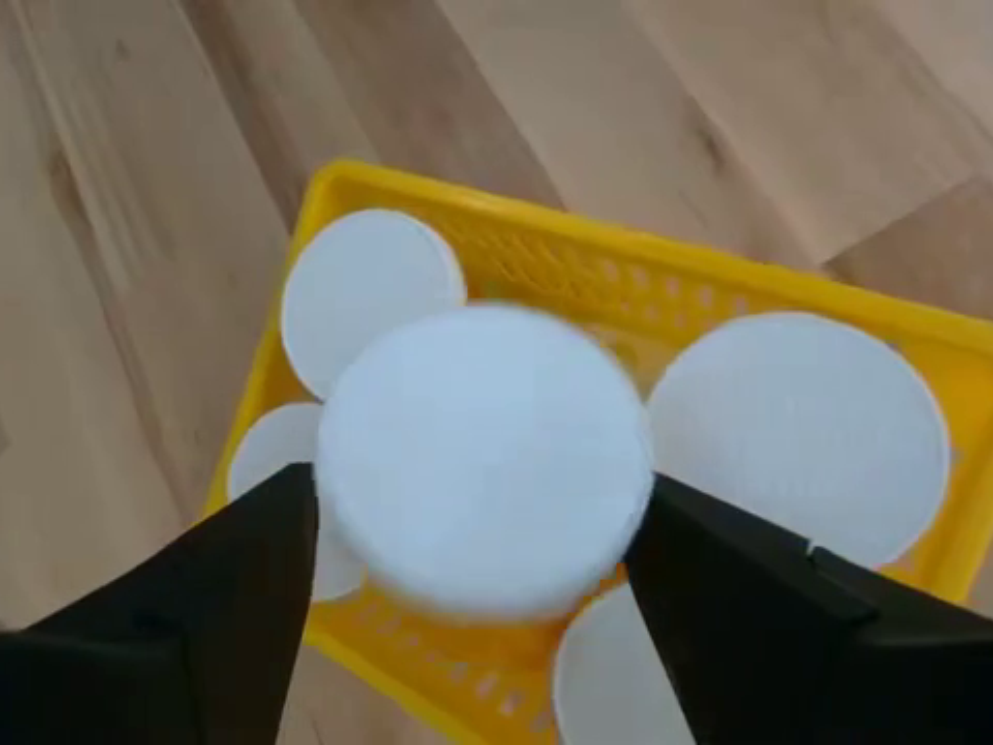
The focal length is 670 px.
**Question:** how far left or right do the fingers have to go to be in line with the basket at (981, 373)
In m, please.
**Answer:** right by 0.083 meters

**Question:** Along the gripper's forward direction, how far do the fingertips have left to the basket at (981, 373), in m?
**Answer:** 0.007 meters

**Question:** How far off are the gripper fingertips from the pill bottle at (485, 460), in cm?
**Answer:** 2.2 centimeters

